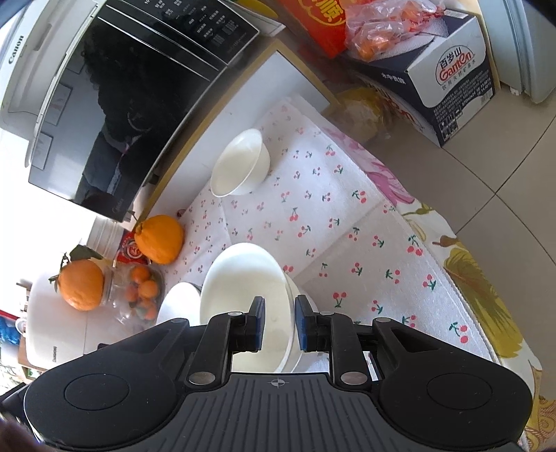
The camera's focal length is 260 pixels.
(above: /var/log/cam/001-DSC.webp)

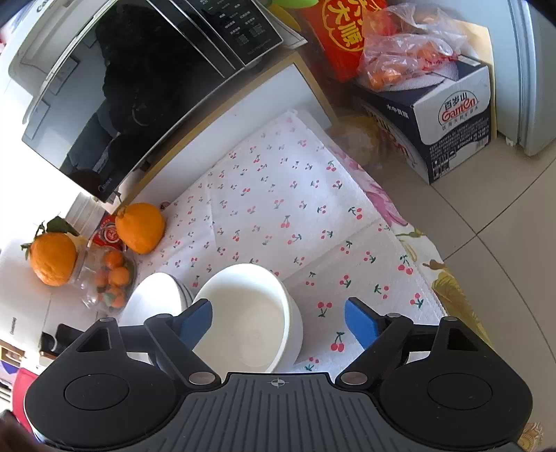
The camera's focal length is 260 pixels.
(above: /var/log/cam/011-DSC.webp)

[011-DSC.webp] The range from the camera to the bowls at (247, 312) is 218 millimetres.
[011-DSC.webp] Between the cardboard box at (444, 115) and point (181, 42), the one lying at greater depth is the cardboard box at (444, 115).
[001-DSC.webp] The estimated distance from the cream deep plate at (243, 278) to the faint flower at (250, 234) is 164 millimetres.
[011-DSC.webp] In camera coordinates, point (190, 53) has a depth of 309 millimetres.
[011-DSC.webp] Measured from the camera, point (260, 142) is 432 millimetres away.
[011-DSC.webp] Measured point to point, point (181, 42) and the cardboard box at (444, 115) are 503 millimetres apart.
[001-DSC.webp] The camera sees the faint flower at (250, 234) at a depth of 354 millimetres.
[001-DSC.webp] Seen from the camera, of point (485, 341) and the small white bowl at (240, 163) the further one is the small white bowl at (240, 163).
